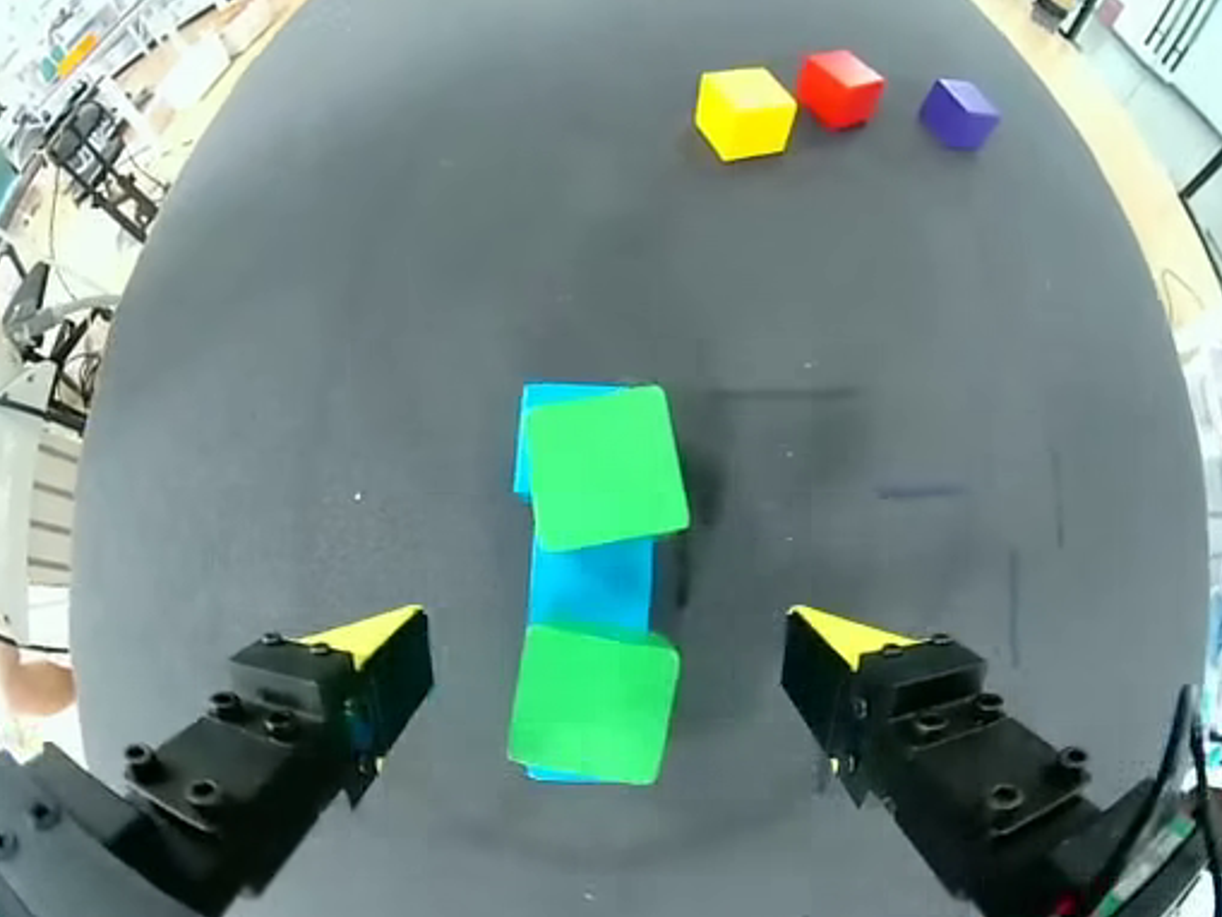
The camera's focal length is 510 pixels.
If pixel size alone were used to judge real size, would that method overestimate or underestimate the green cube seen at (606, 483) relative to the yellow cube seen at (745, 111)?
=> Overestimate
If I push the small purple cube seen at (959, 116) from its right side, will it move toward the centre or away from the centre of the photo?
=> Toward the centre
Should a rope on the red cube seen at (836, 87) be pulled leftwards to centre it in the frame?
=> Yes
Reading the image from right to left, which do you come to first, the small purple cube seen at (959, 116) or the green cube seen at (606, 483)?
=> The small purple cube
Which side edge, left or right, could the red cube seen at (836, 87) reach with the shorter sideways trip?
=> Right
